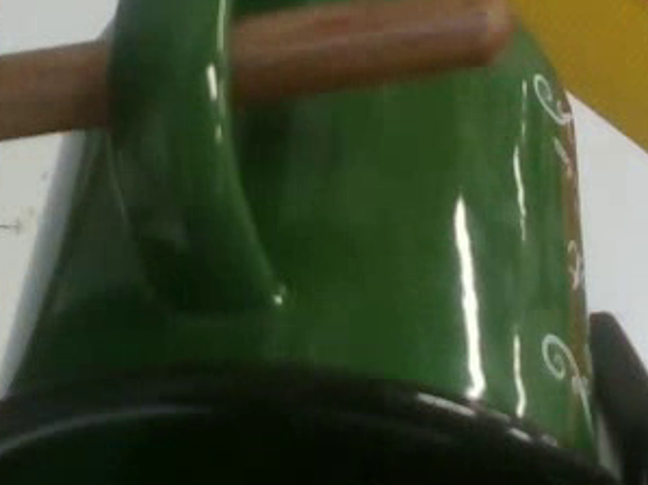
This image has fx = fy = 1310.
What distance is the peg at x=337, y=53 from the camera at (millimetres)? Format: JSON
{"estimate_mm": 126}
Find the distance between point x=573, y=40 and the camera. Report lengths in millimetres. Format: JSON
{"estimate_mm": 907}
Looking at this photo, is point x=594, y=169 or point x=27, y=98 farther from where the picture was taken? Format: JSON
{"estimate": "point x=594, y=169"}
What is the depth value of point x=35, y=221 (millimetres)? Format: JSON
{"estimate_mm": 460}
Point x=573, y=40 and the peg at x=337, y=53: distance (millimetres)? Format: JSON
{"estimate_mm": 809}
